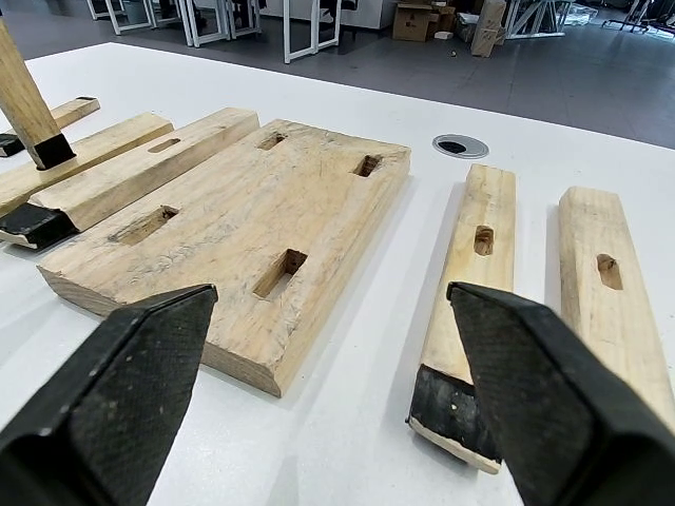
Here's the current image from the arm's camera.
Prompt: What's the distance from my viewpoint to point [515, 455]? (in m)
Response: 0.067 m

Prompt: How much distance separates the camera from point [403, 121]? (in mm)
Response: 404 mm

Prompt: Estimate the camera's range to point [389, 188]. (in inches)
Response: 10.0 in

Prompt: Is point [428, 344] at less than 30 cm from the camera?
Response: Yes

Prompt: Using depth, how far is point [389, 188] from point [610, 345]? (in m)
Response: 0.168 m

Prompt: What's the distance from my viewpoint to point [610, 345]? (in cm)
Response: 15.7 cm

